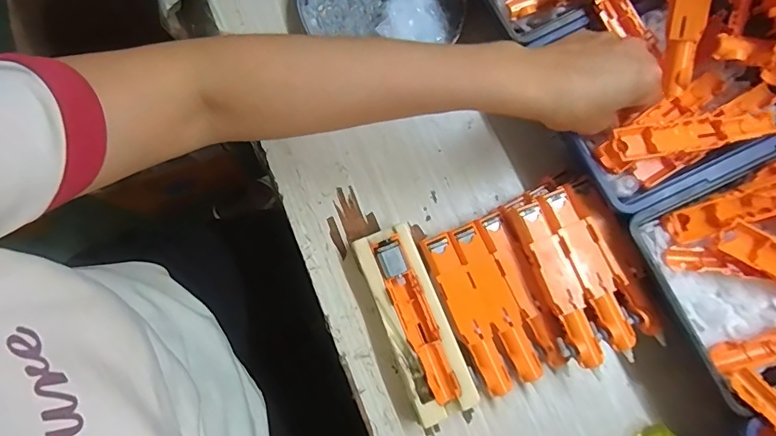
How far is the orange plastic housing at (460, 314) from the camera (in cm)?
36.5
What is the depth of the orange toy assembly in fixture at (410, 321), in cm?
34.9
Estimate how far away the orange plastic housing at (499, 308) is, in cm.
36.8
